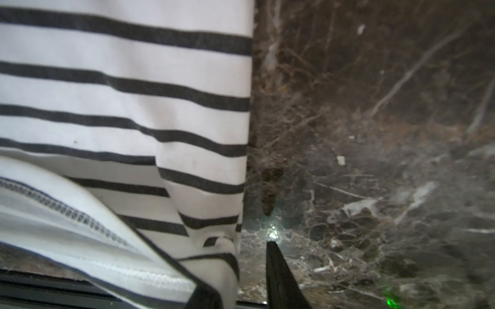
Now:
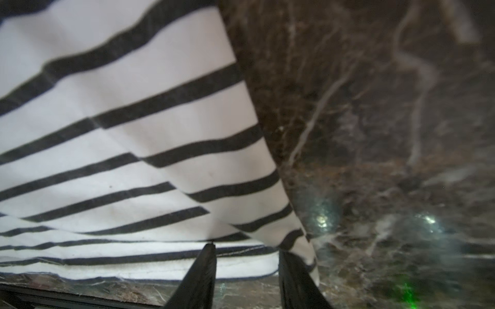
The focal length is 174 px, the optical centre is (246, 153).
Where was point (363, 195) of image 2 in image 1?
[419, 158]
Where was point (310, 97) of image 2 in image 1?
[421, 45]
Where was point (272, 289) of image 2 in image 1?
hidden
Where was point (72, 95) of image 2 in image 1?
moved
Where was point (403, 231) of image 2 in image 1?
[434, 201]
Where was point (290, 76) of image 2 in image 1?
[415, 18]
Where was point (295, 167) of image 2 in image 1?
[375, 118]
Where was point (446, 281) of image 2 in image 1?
[444, 255]
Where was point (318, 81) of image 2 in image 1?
[434, 31]
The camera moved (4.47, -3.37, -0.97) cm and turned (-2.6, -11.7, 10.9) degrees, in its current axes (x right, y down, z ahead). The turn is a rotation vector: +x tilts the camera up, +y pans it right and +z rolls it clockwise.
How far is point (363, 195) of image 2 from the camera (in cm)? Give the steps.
Same point in image 1: (419, 158)
Lens distortion: small
Corrected for the turn = (419, 158) rotated by (2.6, 11.7, -10.9) degrees = (506, 104)
Parallax in x = 506 − 363 = 143 px
Pixels from centre = 506 − 246 = 260 px
Depth = (focal length × move right − pixels from centre × move ahead) ÷ parallax = (174 × 4.47 − 260 × (-0.97)) ÷ 143 = (777.78 − (-252.2)) ÷ 143 = 1029.98 ÷ 143 = 7.2 cm
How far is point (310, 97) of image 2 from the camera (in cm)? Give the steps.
Same point in image 1: (421, 45)
Lens distortion: small, but non-square pixels can throw off triangulation
Estimated depth ≈ 5.6 cm
